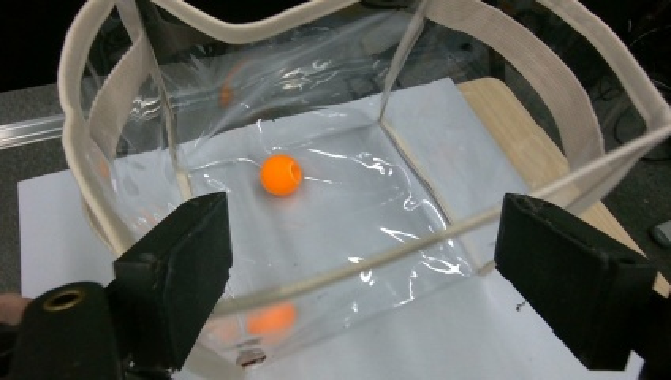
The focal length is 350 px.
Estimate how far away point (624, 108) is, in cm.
18.8
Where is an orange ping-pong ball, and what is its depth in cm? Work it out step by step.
Pixel: (280, 174)
Edge pixels: (266, 160), (295, 189)
Apparent span = √((295 - 266)² + (189 - 160)²) = 41 px
Real span ≈ 4.1 cm
Depth = focal length × real span / apparent span = 350 × 4.1 / 41 = 35.0 cm
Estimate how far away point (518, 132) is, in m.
0.44
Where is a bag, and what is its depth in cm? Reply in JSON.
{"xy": [437, 105], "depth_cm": 43.5}
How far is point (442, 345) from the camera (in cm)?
30.2
